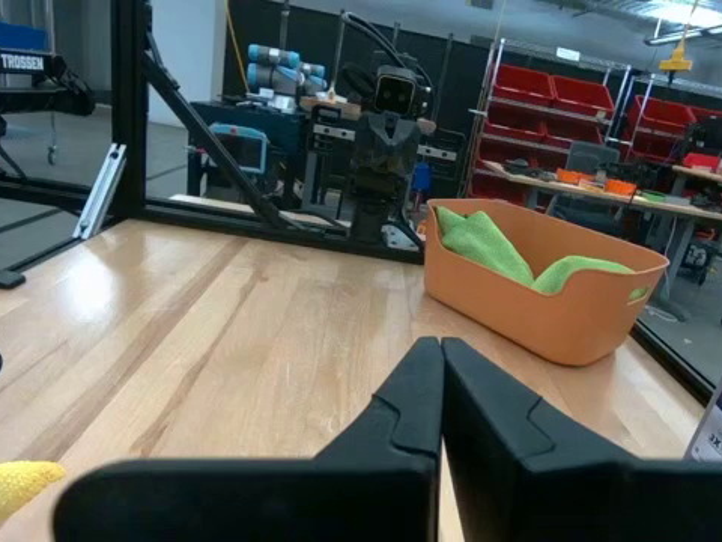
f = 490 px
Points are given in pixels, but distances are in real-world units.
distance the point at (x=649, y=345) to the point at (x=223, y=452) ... 0.51m
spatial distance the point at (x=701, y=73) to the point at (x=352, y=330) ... 5.16m
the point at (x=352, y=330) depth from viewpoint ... 0.52m
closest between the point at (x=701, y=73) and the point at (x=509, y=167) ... the point at (x=509, y=167)
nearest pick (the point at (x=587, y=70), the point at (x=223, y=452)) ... the point at (x=223, y=452)
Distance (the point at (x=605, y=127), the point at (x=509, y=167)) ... 1.24m
